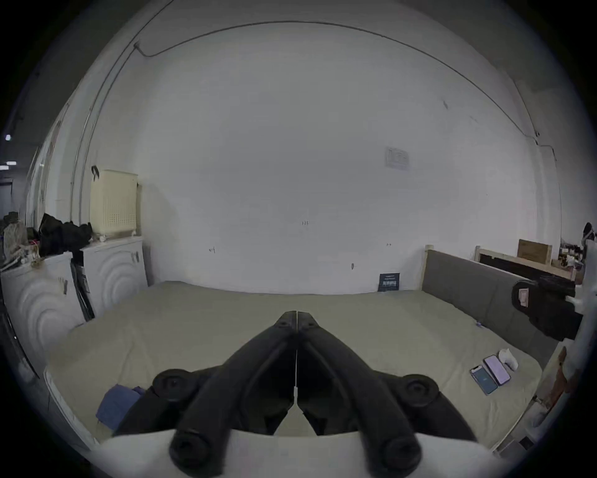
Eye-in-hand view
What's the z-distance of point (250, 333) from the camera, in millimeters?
662 millimeters
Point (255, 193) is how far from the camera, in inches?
42.8 inches
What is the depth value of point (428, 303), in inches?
33.5 inches
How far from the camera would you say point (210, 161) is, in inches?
41.4 inches
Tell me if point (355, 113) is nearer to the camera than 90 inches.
yes
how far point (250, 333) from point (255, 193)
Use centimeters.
81.5 centimeters
